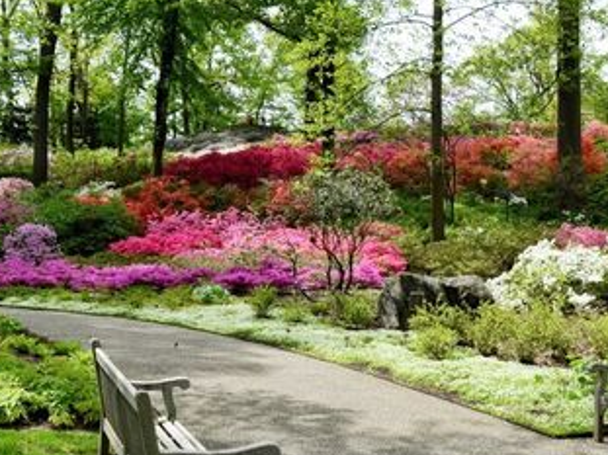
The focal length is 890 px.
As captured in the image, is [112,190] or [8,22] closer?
[112,190]

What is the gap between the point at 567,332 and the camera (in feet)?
32.8

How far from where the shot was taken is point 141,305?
14241mm

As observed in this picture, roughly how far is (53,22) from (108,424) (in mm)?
23000

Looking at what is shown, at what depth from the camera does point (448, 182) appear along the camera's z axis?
2122cm

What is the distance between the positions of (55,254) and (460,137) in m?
10.8

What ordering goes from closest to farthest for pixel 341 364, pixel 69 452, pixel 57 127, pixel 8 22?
pixel 69 452
pixel 341 364
pixel 8 22
pixel 57 127

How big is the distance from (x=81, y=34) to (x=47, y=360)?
62.1 ft

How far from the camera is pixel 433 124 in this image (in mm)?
17404

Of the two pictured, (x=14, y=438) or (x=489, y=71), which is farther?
(x=489, y=71)

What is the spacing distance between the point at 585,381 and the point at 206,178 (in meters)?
16.5

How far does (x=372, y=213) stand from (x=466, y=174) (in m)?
8.50

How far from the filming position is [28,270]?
16532 millimetres

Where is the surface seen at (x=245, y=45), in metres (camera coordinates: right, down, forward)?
(-2.43, -7.68, 38.16)

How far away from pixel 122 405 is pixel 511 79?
16.3 metres

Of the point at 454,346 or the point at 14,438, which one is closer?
the point at 14,438

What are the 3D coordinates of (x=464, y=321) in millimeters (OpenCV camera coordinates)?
(2037, 1195, 11189)

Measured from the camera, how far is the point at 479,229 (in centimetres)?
1751

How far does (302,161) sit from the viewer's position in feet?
79.8

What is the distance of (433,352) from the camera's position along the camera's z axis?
32.9ft

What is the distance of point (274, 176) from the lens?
23.7 meters

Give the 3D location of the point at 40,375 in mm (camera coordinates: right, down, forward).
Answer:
(-2197, 1249, 7819)

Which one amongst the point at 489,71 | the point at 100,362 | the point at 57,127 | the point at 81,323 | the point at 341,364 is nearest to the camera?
the point at 100,362
